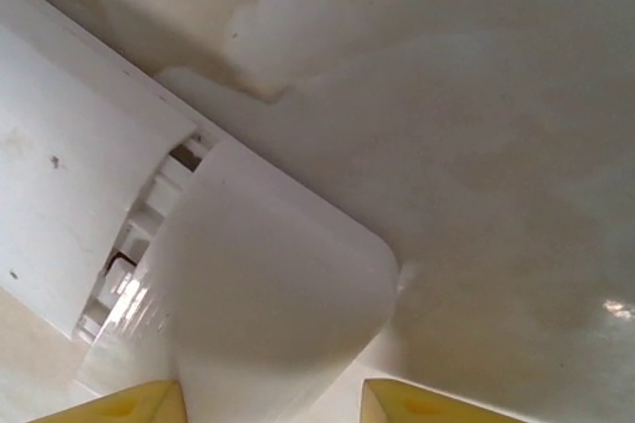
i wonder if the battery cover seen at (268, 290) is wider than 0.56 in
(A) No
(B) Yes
(B) Yes
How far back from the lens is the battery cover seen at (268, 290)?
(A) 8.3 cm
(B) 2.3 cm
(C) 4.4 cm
(A) 8.3 cm
